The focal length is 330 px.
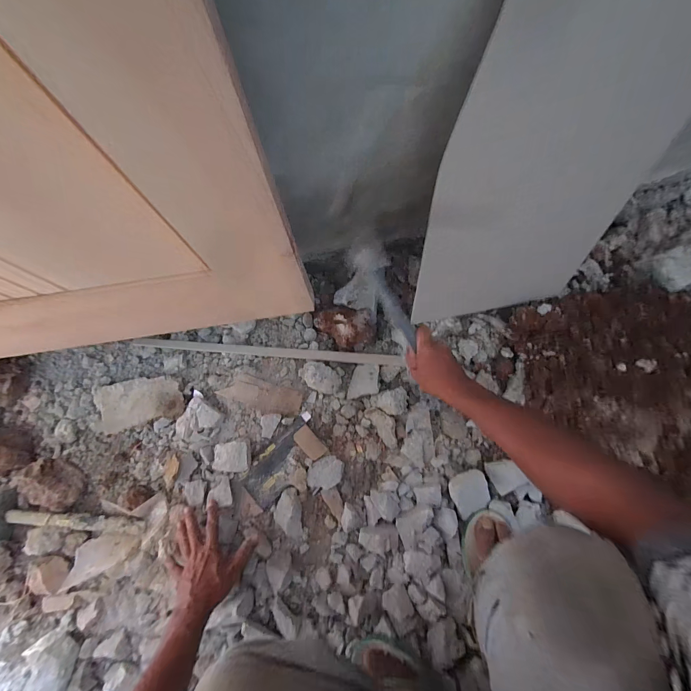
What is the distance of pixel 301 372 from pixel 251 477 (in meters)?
0.22

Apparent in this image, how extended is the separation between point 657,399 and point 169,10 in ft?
2.85

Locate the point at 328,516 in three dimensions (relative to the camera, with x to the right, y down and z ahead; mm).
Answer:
(-33, 330, 632)

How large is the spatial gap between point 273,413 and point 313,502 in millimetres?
189

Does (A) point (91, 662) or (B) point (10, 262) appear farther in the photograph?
(A) point (91, 662)

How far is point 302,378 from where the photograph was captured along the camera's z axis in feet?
2.24

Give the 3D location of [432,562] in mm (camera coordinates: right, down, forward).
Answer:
(156, 389, 586)

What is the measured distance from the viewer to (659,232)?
736 mm

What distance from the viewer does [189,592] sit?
495mm

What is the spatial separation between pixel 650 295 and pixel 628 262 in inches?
4.07

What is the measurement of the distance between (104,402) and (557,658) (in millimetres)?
784

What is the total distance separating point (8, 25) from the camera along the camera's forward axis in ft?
0.58

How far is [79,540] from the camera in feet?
2.04

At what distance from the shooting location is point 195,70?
0.21 meters

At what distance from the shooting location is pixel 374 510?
624 mm

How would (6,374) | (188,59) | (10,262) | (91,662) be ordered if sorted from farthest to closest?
1. (6,374)
2. (91,662)
3. (10,262)
4. (188,59)

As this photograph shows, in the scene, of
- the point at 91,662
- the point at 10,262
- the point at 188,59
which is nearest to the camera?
the point at 188,59

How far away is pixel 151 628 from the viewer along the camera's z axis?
1.905ft

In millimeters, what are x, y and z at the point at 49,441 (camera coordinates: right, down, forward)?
(-596, 194, 659)

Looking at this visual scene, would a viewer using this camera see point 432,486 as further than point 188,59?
Yes

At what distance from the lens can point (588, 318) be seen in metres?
0.66

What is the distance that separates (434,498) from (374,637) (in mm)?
251

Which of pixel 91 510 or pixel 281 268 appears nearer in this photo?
pixel 281 268
